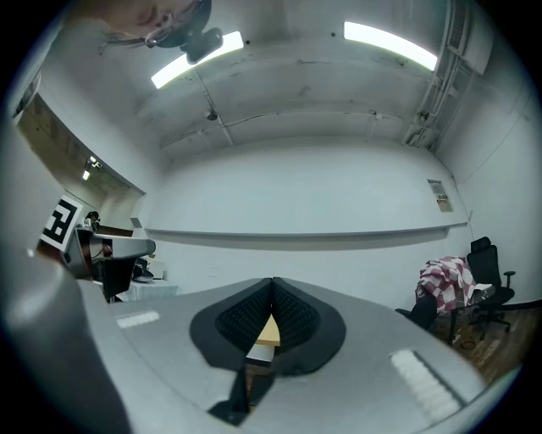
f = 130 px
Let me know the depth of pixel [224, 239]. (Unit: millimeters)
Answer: Looks like 1519 millimeters.
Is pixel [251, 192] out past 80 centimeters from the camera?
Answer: yes
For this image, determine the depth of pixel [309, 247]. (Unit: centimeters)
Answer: 131.1 centimeters from the camera.
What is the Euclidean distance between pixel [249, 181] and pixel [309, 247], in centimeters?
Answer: My estimate is 110.2 centimeters.
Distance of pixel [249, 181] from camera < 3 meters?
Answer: yes
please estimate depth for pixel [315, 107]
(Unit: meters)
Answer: It's roughly 1.497 meters from the lens.
